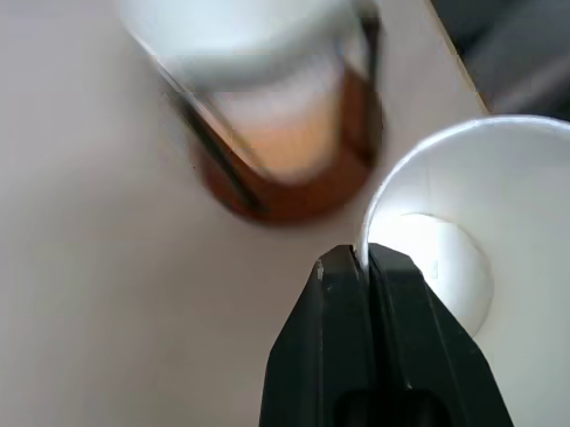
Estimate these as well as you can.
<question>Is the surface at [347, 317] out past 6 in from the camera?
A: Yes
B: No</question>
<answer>B: No</answer>
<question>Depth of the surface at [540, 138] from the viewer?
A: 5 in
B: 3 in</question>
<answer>B: 3 in</answer>
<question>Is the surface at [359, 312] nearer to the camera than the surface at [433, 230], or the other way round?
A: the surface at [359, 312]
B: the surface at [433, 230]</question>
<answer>A: the surface at [359, 312]</answer>
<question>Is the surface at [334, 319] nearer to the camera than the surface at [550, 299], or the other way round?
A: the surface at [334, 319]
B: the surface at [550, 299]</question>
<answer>A: the surface at [334, 319]</answer>
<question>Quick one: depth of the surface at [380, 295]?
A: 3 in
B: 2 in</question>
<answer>A: 3 in</answer>
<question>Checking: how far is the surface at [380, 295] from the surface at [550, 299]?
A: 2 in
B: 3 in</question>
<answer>B: 3 in</answer>
